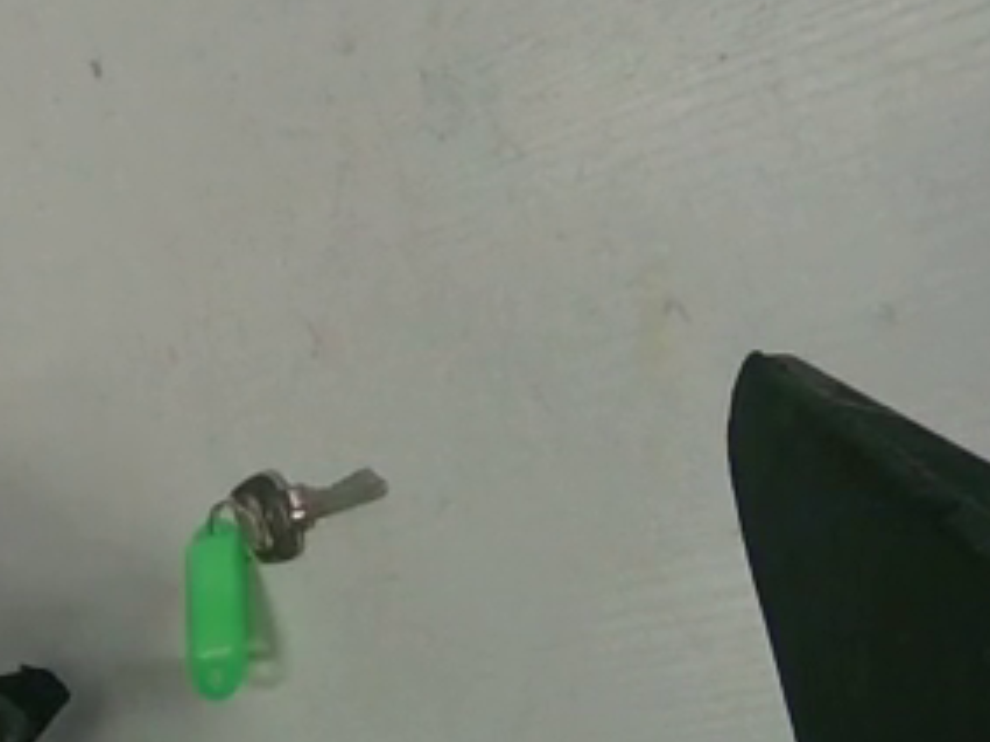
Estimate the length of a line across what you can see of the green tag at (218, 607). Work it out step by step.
Actual span ~ 4.8 cm
Edges: (218, 519), (218, 698)
Span in pixels = 698 - 519 = 179 px
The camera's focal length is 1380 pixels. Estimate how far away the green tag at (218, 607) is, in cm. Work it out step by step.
Depth = focal length * actual span / span in pixels = 1380 * 4.8 / 179 = 37.0 cm
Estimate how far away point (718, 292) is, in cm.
29.5
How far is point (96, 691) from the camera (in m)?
0.430
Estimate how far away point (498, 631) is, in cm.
33.7
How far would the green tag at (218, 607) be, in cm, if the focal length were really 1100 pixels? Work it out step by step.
Depth = focal length * actual span / span in pixels = 1100 * 4.8 / 179 = 29.5 cm
